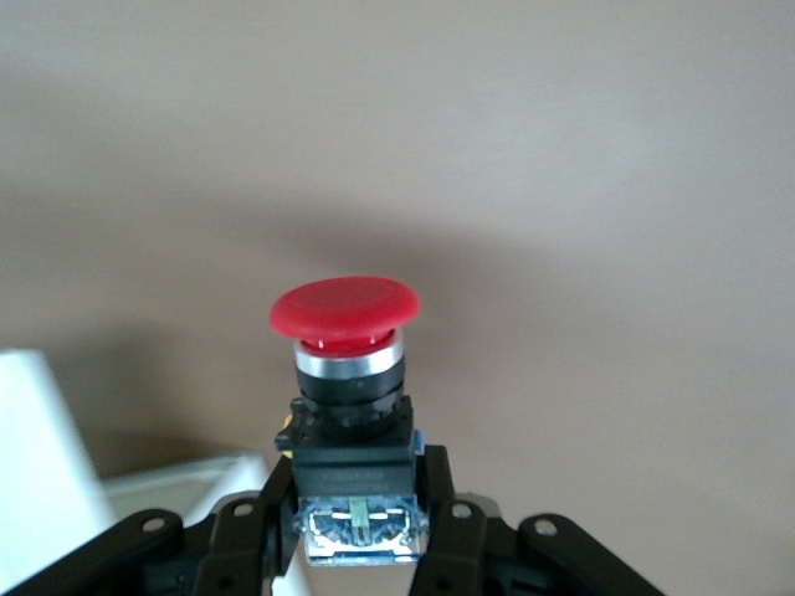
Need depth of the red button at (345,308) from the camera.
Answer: about 12.9 centimetres
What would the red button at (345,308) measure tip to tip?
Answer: about 4.0 centimetres
